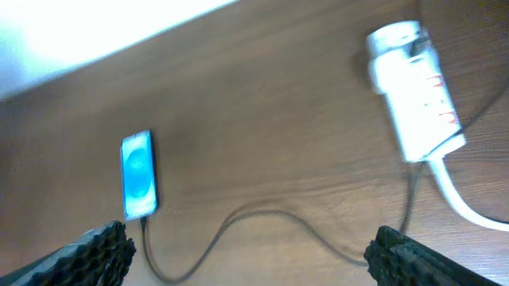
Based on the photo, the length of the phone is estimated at 161 millimetres.
